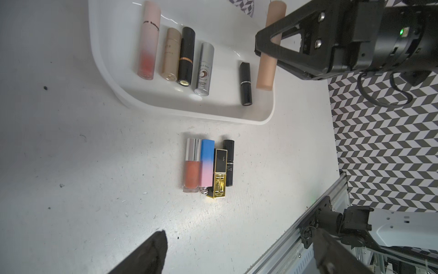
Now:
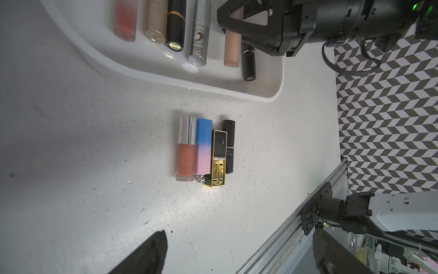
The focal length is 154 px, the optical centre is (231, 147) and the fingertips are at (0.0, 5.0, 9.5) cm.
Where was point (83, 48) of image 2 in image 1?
[117, 91]
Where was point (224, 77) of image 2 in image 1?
[224, 103]
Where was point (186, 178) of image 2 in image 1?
[192, 190]
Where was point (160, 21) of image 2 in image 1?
[173, 65]
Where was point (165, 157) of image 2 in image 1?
[174, 171]
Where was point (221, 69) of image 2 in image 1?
[222, 97]
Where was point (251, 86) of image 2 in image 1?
[248, 111]
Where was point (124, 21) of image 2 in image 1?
[146, 67]
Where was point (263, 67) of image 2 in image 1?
[258, 95]
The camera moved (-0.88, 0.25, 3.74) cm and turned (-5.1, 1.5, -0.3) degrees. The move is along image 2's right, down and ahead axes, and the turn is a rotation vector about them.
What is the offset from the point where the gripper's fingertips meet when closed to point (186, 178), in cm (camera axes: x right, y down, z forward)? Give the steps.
Same point in image 1: (192, 190)
Lens distortion: small
Without the rotation = (192, 190) rotated by (5.1, -1.5, 0.3) degrees = (188, 176)
Shift in x = 188 - 186 = 2 px, too small to triangulate
Depth: about 19.7 cm
Right of the camera = (x - centre x) * depth / focal length = (186 - 231) * 19.7 / 154 = -5.8 cm
Down from the camera = (y - centre y) * depth / focal length = (178 - 147) * 19.7 / 154 = 4.0 cm
From the fingertips = (right, down, depth) - fingertips = (-5.8, 4.0, 19.7) - (0.0, 5.0, 9.5) = (-5.8, -1.0, 10.2) cm
Would closing now pinch that exact spot? no
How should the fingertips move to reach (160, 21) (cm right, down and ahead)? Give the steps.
Same point in image 1: (173, 65)
Lens distortion: small
Without the rotation = (173, 65) rotated by (5.1, -1.5, 0.3) degrees = (166, 45)
Shift in y = 45 - 21 = 24 px
Pixels from centre = 45 - 147 = -102 px
Depth = (focal length * move down - pixels from centre * move ahead) / shift = (154 * 0.25 - (-102) * 3.74) / 24 = (38.5 - (-381.48)) / 24 = 419.98 / 24 = 17.5 cm
Right of the camera: about -8.2 cm
Down from the camera: about -13.5 cm
From the fingertips = (right, down, depth) - fingertips = (-8.2, -13.5, 17.5) - (0.0, 5.0, 9.5) = (-8.2, -18.5, 8.0) cm
Would closing now pinch that exact spot? no
